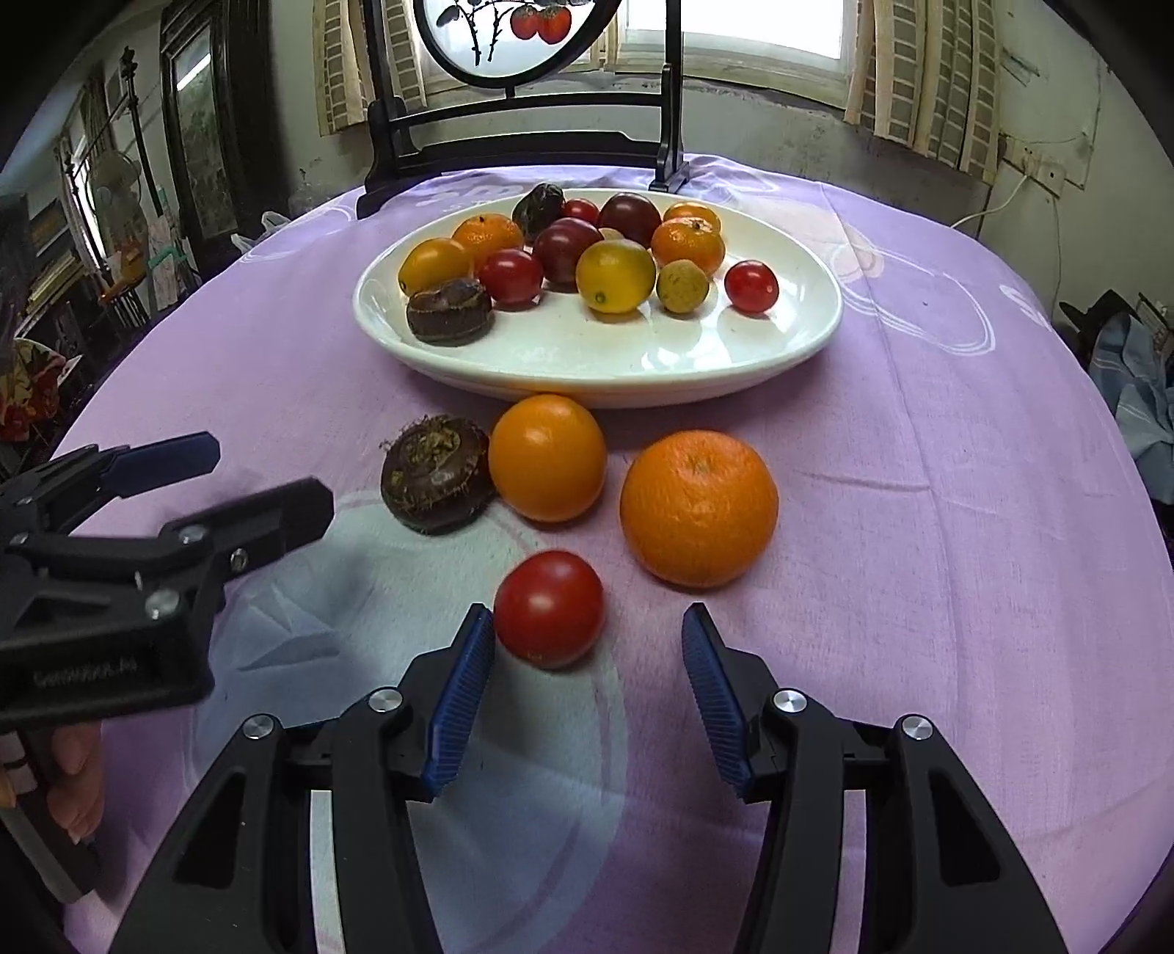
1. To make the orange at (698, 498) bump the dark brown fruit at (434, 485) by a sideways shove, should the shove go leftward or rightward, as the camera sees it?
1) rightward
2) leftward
2
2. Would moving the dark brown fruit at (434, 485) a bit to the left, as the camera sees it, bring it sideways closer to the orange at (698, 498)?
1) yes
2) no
2
